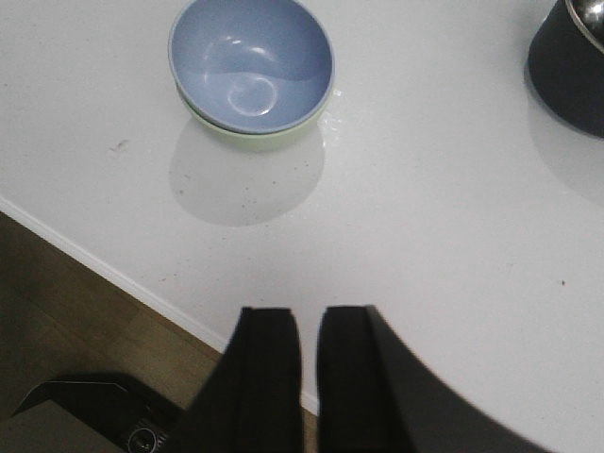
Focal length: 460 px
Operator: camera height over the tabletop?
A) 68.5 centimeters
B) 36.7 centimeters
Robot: B)
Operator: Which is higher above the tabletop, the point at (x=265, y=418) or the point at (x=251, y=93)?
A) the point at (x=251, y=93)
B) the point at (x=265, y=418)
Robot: B)
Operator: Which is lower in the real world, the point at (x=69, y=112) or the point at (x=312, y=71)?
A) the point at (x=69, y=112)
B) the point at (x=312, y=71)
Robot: A)
